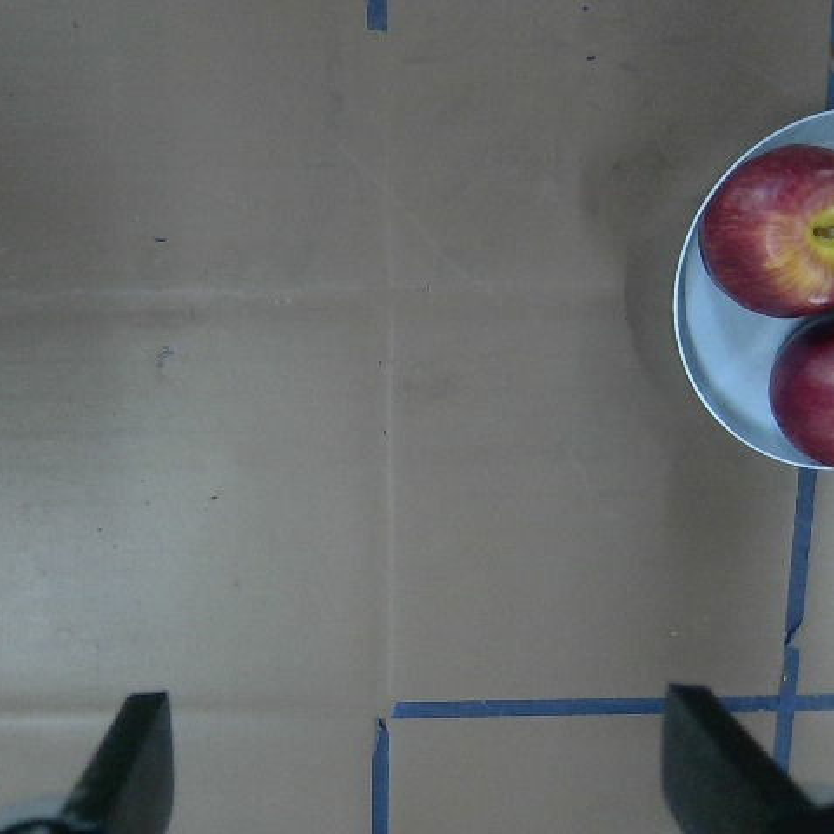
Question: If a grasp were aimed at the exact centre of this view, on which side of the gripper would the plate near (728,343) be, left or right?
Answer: Right.

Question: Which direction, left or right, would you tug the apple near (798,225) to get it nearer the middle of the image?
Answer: Left.

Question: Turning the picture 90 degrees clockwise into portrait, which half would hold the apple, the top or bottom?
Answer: Bottom.

